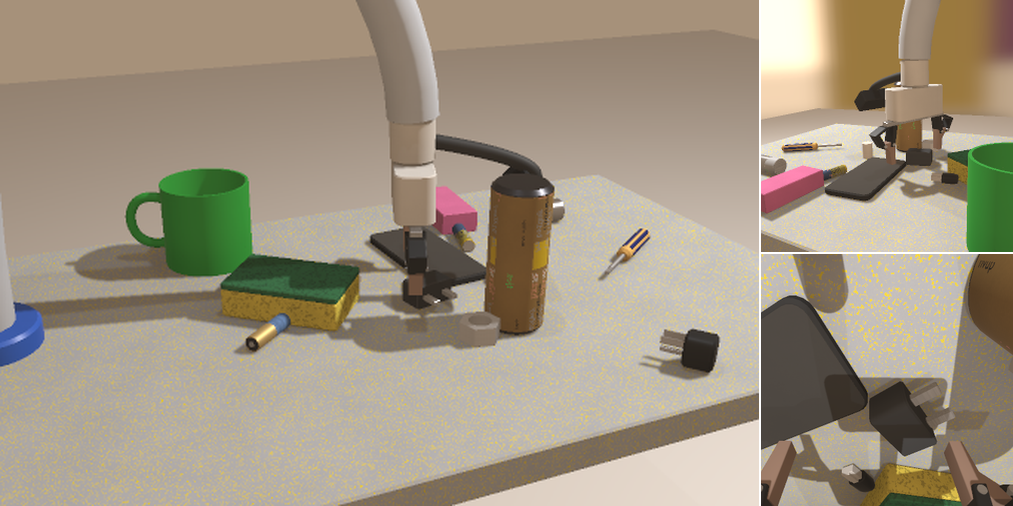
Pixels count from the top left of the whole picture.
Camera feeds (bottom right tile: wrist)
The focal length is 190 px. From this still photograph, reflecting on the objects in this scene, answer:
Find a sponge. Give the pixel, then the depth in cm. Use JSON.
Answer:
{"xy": [907, 505], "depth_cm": 13.8}

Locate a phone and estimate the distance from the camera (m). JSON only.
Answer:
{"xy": [761, 385], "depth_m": 0.098}

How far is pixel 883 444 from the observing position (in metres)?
0.144

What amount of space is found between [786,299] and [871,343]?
0.042 metres

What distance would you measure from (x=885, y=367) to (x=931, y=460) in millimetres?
103

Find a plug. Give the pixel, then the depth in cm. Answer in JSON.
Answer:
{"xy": [904, 419], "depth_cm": 9.9}

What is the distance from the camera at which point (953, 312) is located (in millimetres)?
96

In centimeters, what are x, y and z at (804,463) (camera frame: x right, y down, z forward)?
(-7.3, 7.4, 15.1)

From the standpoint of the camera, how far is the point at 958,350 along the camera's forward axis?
10.6 centimetres

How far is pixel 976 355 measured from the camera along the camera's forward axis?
10.9 centimetres

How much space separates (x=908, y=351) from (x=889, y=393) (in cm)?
2.5

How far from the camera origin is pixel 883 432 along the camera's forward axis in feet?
0.338

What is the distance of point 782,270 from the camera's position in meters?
0.080

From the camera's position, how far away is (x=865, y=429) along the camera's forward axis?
0.134 metres

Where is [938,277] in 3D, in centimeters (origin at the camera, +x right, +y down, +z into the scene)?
(2.1, -4.2, 8.8)

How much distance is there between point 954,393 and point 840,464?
0.368 feet

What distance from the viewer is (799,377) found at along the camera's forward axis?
9.7cm
